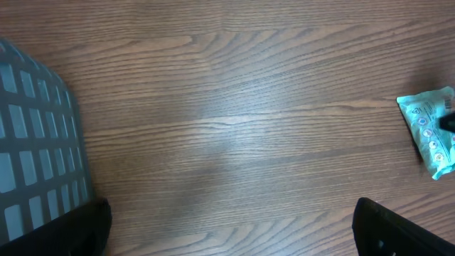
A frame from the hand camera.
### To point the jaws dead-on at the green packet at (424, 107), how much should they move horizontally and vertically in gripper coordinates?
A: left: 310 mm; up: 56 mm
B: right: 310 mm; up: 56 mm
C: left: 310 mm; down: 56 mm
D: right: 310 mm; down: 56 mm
D

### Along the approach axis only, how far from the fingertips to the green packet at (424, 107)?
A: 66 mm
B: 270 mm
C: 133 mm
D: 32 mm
B

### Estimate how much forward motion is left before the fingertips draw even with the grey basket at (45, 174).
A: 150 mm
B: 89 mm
B

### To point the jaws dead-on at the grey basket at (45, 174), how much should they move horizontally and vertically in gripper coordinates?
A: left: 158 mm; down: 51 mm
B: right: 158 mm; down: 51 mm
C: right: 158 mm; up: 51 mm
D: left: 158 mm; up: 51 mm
A

